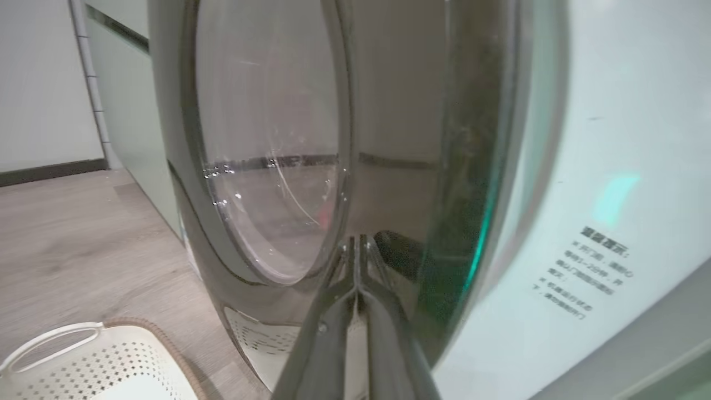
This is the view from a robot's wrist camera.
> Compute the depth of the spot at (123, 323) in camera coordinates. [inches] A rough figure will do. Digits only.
16
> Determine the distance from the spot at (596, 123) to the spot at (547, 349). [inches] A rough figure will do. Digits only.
5
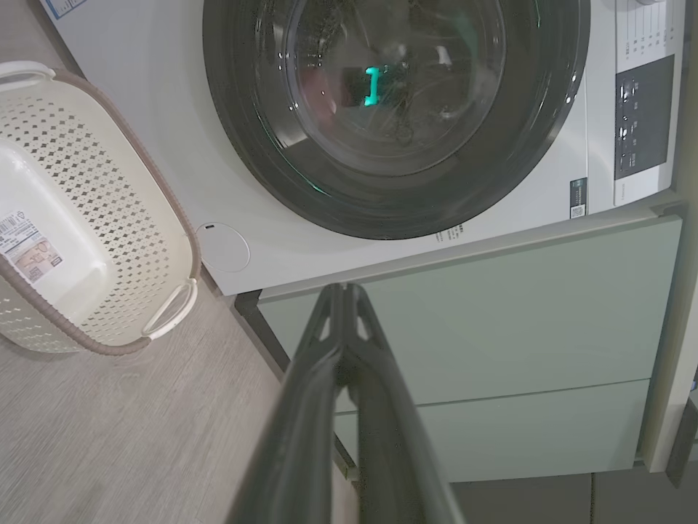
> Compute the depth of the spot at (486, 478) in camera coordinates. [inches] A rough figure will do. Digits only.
42
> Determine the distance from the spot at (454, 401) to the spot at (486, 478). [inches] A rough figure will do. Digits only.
16
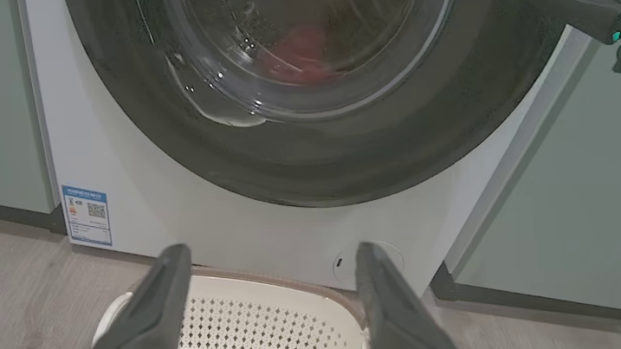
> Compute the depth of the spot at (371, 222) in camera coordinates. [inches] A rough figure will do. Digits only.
25
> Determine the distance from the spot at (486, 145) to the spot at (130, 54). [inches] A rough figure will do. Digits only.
18
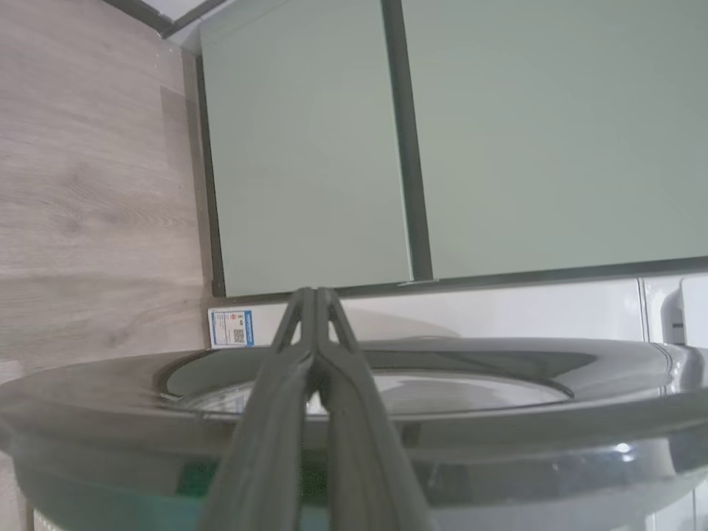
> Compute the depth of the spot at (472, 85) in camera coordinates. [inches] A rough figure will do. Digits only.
19
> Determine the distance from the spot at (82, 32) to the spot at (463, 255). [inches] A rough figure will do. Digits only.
30
